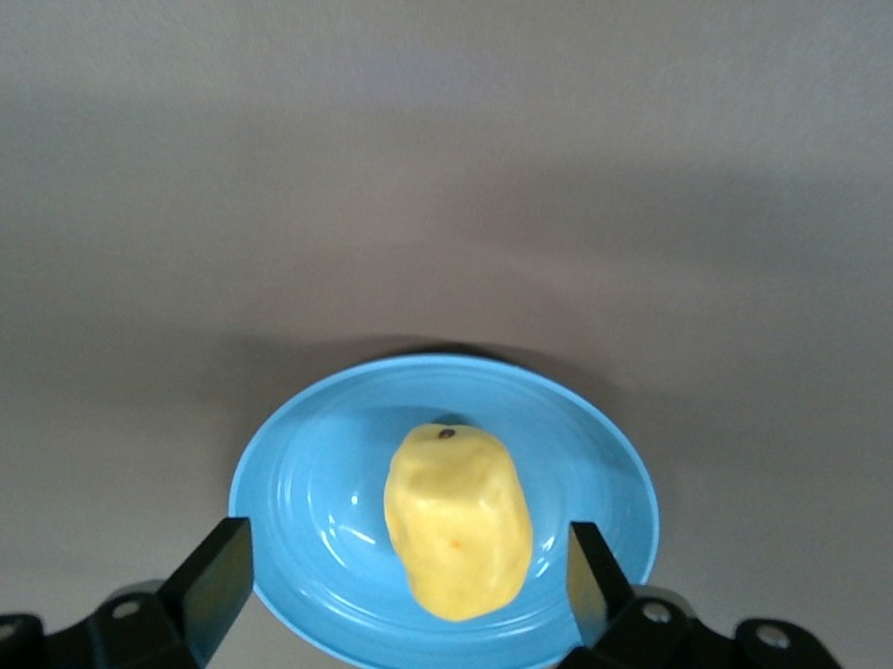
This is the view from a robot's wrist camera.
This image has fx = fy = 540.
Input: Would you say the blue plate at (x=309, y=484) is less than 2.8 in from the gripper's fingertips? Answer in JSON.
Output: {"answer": false}
